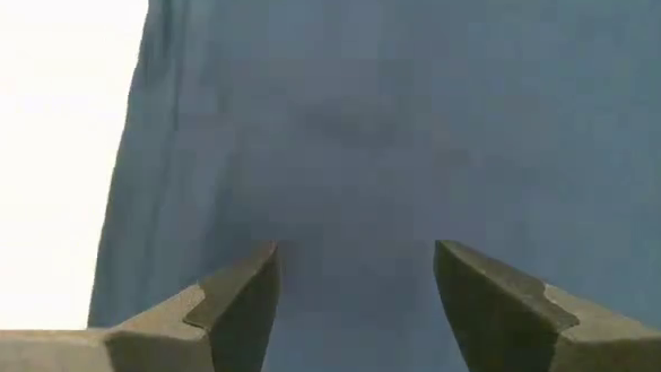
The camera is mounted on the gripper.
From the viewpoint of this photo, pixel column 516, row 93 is 5 in away.
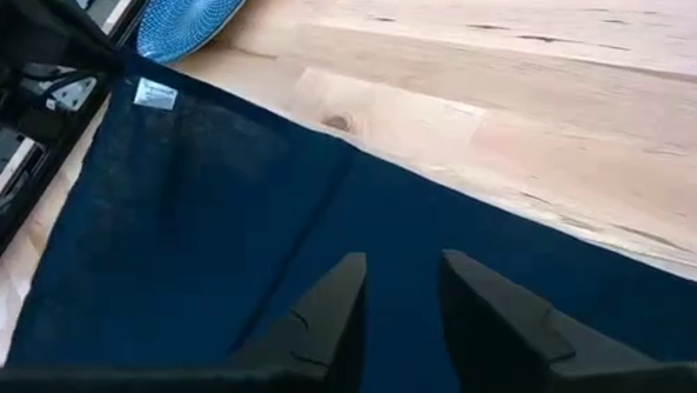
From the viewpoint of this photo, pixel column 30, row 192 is 23 in away.
